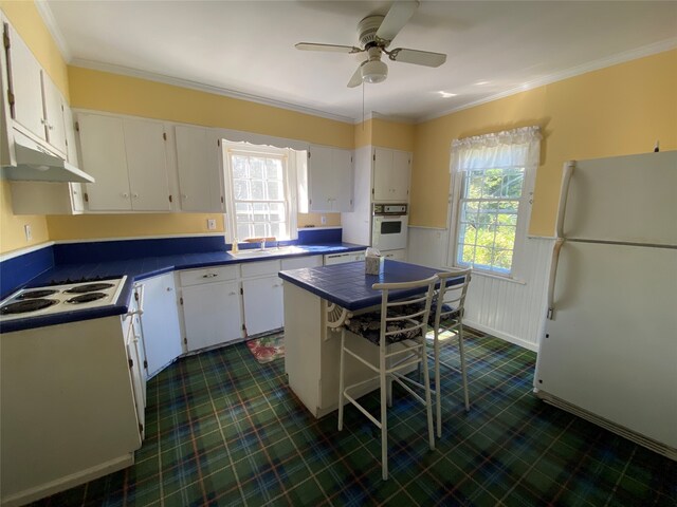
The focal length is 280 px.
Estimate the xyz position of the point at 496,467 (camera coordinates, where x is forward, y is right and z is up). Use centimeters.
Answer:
(156, 89, -120)

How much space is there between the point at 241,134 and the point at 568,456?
3693mm

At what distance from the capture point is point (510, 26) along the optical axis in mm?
1833

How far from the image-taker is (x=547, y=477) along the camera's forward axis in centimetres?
150

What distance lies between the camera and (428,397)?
5.24ft

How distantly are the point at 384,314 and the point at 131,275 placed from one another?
1883 millimetres

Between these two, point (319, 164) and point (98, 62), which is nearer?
point (98, 62)

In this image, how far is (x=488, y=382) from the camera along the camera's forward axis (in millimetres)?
2311

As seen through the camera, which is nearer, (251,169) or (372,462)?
(372,462)

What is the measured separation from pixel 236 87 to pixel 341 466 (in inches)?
130

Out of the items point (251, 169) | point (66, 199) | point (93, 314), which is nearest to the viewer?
point (93, 314)

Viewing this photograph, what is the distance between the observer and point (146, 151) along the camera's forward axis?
2.53m

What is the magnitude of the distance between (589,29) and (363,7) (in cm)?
154

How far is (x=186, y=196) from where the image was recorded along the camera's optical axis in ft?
8.97

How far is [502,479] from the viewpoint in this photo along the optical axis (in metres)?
1.49

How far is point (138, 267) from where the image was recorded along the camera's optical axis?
231 cm

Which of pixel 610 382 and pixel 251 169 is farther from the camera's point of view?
pixel 251 169

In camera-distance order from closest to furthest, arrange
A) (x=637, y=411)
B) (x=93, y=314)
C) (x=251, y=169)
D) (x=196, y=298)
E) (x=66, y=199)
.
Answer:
1. (x=93, y=314)
2. (x=637, y=411)
3. (x=66, y=199)
4. (x=196, y=298)
5. (x=251, y=169)

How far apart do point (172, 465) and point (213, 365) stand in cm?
100

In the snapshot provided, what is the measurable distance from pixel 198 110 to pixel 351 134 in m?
1.92

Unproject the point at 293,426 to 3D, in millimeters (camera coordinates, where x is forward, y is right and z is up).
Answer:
(1850, -299, -1152)

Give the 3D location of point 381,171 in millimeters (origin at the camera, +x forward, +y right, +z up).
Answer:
(3660, 564, 1080)

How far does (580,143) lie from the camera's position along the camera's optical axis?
7.93ft
